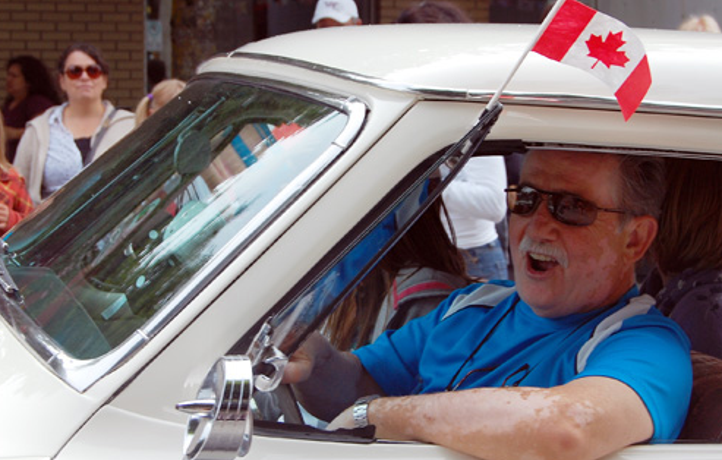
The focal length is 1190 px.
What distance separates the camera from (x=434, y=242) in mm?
3074

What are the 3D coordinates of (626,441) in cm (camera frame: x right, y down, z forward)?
(42, 34, 189)

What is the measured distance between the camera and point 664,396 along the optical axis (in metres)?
2.04

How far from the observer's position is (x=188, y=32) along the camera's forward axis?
8634 mm

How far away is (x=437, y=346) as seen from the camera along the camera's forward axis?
270 cm

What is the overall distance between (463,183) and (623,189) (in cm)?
215

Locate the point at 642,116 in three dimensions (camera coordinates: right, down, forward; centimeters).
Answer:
(45, -18, 192)

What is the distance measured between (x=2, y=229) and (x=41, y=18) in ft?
16.5

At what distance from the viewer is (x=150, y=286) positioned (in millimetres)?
1886

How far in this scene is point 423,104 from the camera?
6.17ft

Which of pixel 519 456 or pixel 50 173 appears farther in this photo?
pixel 50 173

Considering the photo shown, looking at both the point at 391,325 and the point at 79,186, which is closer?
the point at 79,186

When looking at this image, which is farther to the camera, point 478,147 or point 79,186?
point 79,186

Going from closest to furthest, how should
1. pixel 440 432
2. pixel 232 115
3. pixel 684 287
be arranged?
1. pixel 440 432
2. pixel 232 115
3. pixel 684 287

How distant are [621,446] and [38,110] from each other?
21.4 ft

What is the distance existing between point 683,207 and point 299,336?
46.3 inches

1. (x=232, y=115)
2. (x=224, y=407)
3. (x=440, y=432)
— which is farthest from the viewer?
(x=232, y=115)

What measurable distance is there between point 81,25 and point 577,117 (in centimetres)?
826

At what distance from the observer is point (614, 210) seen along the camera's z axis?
2.34 metres

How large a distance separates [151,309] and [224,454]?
33 centimetres

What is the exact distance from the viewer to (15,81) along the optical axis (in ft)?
26.1

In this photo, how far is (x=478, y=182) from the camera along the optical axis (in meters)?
4.50

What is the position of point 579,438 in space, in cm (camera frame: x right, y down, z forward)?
(33, 31, 179)
